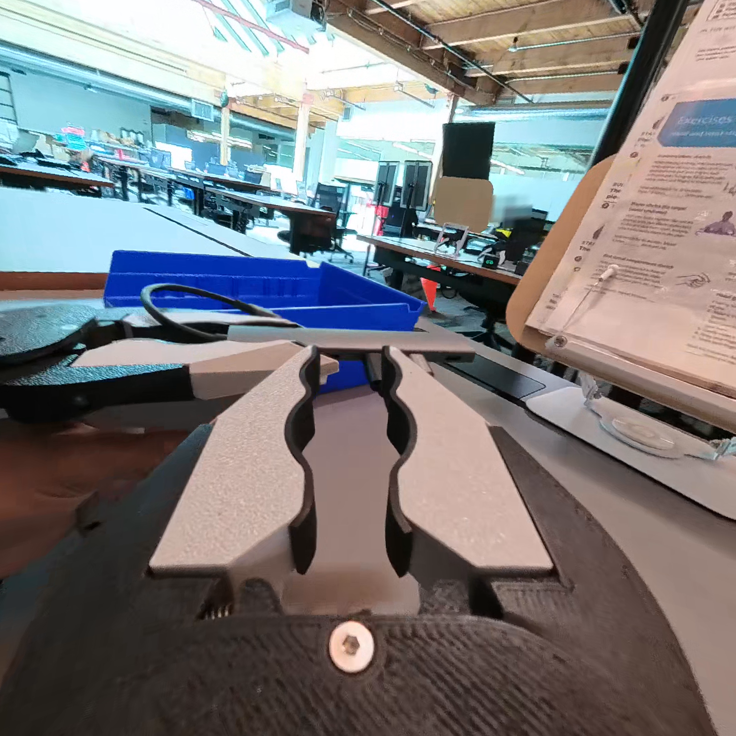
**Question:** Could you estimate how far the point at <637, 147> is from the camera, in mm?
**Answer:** 420

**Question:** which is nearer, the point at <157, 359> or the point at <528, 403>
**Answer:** point at <157, 359>

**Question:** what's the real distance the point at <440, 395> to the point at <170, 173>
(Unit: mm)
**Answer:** 5646

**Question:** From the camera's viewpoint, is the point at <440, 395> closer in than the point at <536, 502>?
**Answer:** no

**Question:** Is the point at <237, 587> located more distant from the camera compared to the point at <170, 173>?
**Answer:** no

